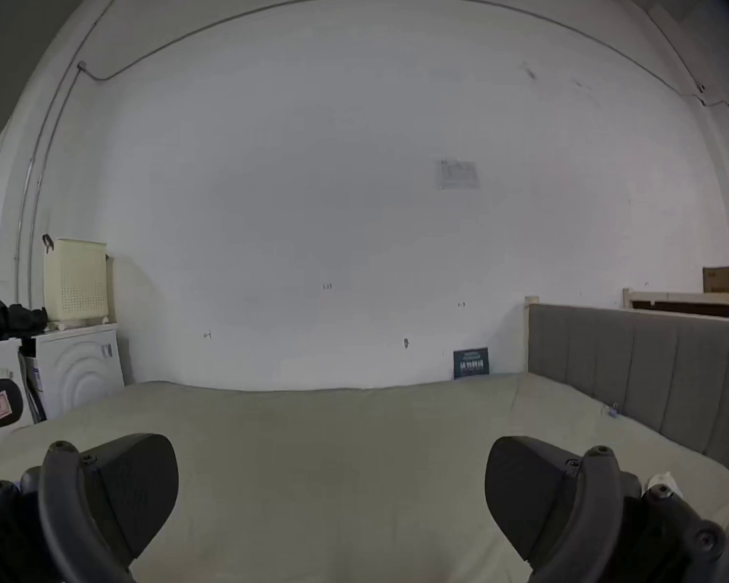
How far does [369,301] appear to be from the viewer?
1236 mm

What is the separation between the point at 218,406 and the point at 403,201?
3.939 feet

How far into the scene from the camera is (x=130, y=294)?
1.236 m

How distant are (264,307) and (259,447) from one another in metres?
0.713

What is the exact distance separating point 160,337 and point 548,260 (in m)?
2.121

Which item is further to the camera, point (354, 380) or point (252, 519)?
point (354, 380)

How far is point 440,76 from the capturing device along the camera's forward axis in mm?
1261

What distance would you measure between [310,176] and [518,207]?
1050 millimetres

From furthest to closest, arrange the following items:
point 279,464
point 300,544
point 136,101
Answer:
point 136,101 → point 279,464 → point 300,544

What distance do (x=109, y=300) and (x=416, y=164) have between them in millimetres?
1926

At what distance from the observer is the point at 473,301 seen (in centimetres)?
124.0

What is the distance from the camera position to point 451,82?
1261 mm

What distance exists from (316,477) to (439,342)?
0.864 m

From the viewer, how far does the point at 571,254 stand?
4.087ft

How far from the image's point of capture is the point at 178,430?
0.682 metres

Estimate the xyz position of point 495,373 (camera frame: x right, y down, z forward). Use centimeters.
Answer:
(61.2, 37.2, 116.2)

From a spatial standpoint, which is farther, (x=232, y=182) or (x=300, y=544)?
(x=232, y=182)

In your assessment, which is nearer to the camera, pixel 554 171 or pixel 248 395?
pixel 248 395

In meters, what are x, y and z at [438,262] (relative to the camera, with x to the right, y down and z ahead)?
(0.339, -0.135, 1.243)

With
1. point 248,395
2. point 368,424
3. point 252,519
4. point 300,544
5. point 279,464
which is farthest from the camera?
point 248,395

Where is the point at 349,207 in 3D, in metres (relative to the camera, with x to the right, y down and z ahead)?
(-0.066, -0.388, 1.242)

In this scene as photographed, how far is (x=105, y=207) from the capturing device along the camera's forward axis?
48.46 inches

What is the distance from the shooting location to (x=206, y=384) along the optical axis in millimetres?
1224
